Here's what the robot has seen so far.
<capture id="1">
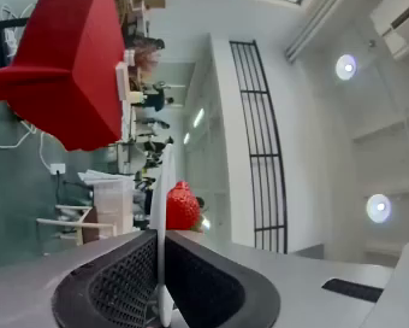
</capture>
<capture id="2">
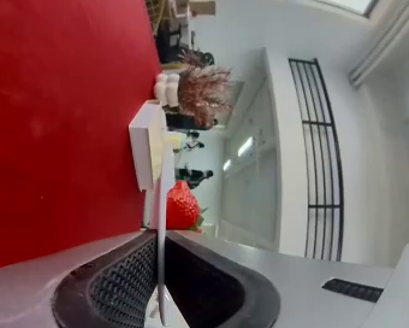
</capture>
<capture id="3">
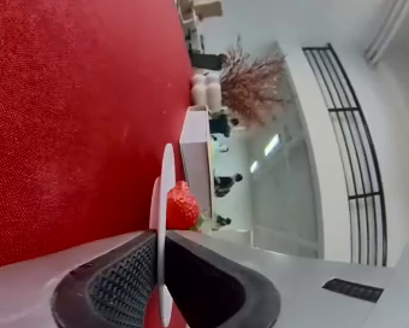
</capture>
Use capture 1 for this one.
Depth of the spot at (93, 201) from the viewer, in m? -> approximately 1.53 metres
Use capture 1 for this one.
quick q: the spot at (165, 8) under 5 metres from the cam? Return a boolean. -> true
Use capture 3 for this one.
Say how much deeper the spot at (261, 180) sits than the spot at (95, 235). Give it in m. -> approximately 5.48 metres
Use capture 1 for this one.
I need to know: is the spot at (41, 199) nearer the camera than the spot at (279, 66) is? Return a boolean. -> true
